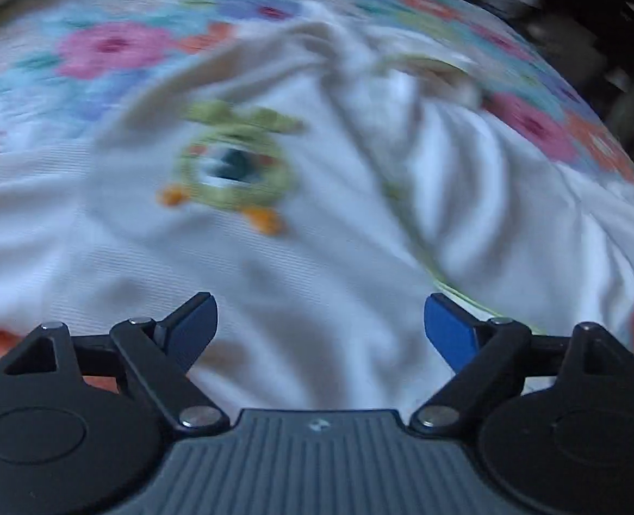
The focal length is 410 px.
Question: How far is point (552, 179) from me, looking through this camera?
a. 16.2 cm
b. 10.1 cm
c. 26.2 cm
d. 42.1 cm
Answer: d. 42.1 cm

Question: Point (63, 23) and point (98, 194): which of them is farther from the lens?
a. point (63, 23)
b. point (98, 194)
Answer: a. point (63, 23)

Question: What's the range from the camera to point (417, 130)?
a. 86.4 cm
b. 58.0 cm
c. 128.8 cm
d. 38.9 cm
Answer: d. 38.9 cm

